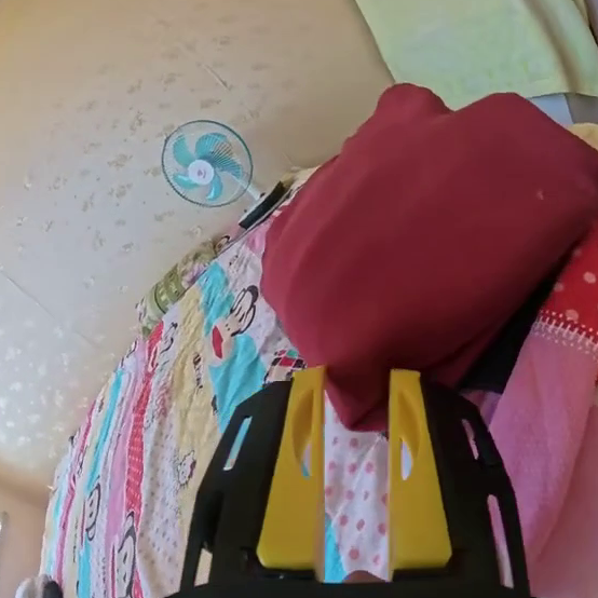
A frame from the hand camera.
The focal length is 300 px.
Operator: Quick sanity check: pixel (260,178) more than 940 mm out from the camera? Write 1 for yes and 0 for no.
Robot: 1
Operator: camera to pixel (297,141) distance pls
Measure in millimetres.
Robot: Somewhere near 1365 mm.
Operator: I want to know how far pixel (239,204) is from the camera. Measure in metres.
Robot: Roughly 1.401 m.
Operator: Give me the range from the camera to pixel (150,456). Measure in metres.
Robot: Maybe 0.479 m.
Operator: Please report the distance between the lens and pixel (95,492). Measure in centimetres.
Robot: The camera is 62.1 cm from pixel (95,492).
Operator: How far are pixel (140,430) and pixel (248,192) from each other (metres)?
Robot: Approximately 0.999 m.
